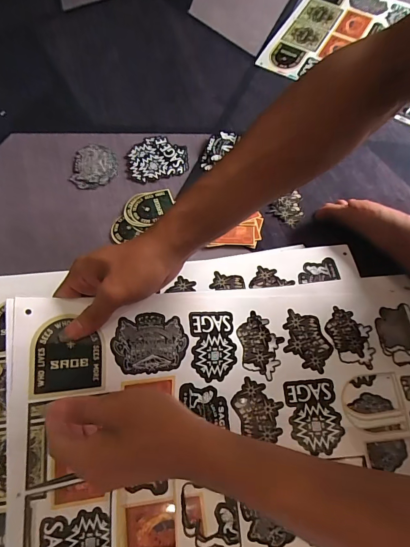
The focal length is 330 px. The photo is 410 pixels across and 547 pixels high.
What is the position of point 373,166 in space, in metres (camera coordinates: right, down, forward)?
(0.268, -0.169, 0.538)

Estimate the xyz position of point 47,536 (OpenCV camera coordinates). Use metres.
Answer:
(-0.155, 0.259, 0.317)

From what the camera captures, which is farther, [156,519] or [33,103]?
[33,103]

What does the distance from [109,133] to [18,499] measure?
51.4 centimetres

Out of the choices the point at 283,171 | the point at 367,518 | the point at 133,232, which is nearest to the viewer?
the point at 367,518

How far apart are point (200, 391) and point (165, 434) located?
0.129 meters

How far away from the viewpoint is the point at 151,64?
1.993 ft

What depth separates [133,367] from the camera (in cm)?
32.1

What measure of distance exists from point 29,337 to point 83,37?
0.597 m

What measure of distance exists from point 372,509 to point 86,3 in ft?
2.990

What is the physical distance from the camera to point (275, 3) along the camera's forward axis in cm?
72.8

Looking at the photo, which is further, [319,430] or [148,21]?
[148,21]

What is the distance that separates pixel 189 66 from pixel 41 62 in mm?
265

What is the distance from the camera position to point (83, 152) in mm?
543

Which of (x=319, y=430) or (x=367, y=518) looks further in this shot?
(x=319, y=430)

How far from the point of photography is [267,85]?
0.622 m

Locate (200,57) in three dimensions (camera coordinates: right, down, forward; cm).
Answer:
(-0.9, -40.1, 63.2)

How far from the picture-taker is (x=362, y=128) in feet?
0.995

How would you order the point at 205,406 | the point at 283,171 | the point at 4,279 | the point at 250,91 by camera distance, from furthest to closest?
the point at 250,91, the point at 4,279, the point at 205,406, the point at 283,171

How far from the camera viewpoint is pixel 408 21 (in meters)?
0.282

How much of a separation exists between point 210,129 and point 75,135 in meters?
0.225

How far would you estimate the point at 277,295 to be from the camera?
413 millimetres

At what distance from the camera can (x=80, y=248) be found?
18.85 inches
